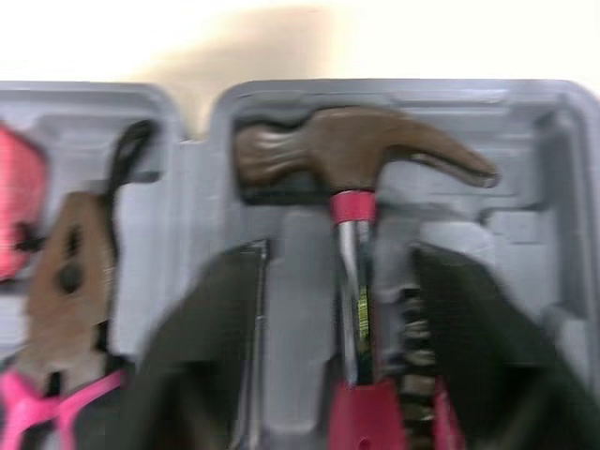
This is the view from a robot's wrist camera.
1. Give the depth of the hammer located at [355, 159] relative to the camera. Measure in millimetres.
Roughly 109 mm.
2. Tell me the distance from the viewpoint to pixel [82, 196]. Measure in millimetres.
Roughly 117 mm.
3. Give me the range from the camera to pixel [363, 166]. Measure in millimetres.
Roughly 108 mm.
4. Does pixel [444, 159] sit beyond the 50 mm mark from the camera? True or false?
True.
